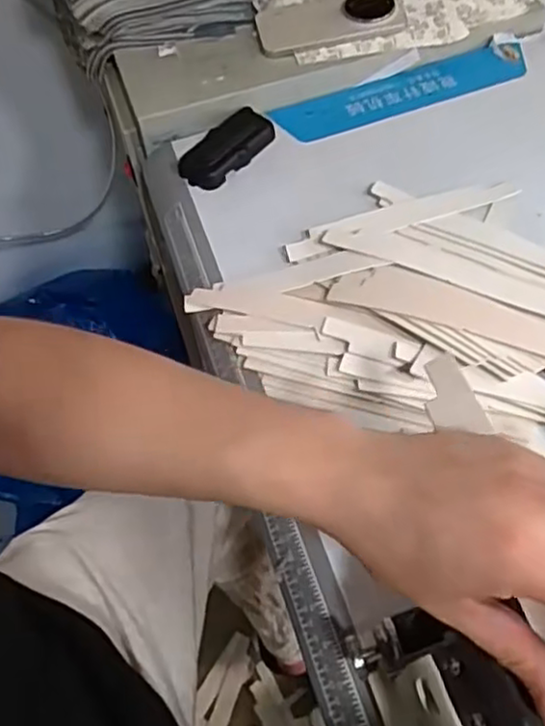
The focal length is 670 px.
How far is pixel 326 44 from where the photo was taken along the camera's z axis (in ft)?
2.318

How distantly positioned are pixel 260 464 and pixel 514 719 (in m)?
0.161

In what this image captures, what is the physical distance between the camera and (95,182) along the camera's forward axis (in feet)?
3.663

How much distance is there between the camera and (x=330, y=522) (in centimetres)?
32.9

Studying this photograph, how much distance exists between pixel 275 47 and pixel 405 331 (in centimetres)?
37.3

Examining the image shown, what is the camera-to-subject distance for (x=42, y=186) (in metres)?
1.140

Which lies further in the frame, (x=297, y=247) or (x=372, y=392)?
(x=297, y=247)

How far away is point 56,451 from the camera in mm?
353

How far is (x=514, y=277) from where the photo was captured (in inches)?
22.50

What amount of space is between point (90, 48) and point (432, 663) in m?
0.671

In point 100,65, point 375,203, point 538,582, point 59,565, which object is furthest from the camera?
point 100,65

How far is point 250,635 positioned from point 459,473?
91.4 cm

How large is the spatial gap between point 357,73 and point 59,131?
552 mm

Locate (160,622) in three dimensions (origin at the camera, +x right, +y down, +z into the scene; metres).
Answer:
(-0.092, 0.211, 0.567)

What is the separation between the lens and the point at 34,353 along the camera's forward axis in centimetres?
35.1

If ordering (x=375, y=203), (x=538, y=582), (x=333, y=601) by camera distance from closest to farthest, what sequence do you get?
(x=538, y=582) → (x=333, y=601) → (x=375, y=203)

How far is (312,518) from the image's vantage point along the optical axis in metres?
0.333

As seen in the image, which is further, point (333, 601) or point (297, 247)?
point (297, 247)

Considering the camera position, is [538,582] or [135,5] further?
[135,5]

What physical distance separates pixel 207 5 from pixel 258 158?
188 mm

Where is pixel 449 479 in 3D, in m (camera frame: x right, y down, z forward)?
(0.079, 0.051, 0.306)

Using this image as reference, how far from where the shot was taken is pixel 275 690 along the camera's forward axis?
109.3 cm

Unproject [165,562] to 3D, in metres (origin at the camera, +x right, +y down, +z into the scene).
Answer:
(-0.093, 0.171, 0.595)
